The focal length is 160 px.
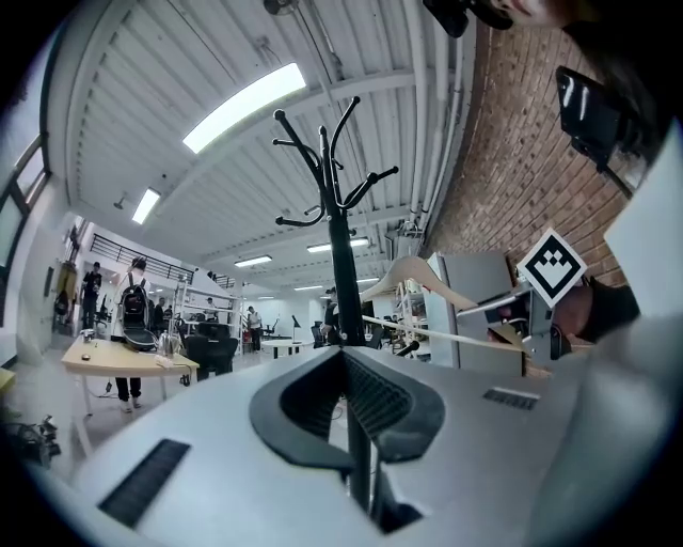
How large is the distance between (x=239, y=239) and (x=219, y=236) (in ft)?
1.473

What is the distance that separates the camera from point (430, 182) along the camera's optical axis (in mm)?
1541

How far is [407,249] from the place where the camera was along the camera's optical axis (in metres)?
3.402

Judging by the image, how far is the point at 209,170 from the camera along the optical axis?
4.898 ft

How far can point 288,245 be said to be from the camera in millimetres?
3237

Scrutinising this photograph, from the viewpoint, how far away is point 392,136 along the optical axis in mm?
1398

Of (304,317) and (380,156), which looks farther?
(304,317)

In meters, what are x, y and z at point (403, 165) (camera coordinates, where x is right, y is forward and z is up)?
(0.806, 1.770, 1.377)

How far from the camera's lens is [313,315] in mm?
4292

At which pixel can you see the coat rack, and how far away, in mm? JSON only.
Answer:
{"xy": [339, 246], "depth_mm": 325}

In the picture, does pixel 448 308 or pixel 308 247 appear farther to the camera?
pixel 308 247

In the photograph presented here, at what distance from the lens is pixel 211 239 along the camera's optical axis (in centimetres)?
298.4

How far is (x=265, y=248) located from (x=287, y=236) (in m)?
0.657

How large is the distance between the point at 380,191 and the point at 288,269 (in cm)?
309.1

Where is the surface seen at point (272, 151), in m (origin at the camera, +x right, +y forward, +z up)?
(-0.773, 1.482, 1.364)

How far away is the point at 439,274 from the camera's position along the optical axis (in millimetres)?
952

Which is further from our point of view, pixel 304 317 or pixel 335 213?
pixel 304 317

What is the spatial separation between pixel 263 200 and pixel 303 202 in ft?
2.068

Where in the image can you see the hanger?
(411, 276)
